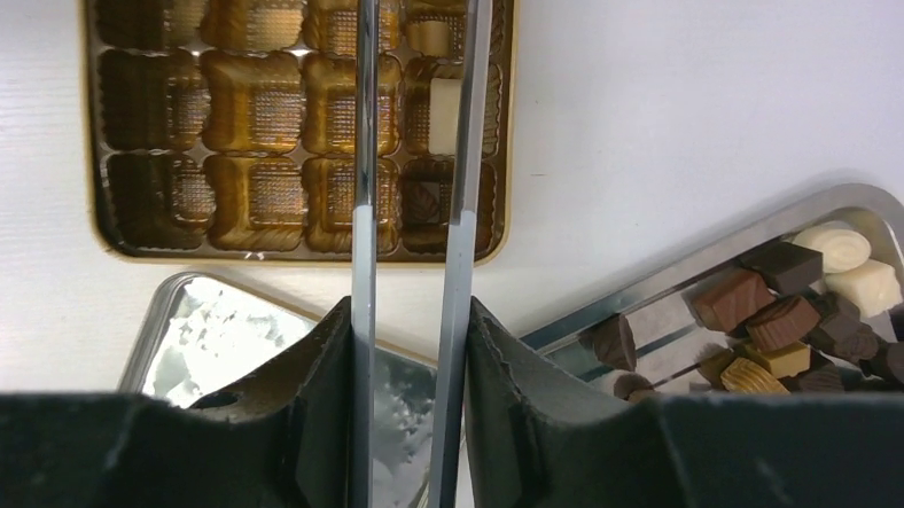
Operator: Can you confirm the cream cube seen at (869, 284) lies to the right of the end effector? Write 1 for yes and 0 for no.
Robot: 1
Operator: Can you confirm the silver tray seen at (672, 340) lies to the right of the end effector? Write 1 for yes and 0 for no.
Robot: 1
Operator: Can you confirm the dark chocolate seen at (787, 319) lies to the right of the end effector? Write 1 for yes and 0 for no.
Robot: 1
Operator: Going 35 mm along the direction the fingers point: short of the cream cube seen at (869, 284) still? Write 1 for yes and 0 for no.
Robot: 1
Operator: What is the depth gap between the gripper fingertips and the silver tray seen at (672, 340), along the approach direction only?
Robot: That'd be 5.7 cm.
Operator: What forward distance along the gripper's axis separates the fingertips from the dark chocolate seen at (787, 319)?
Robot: Around 5.4 cm to go.
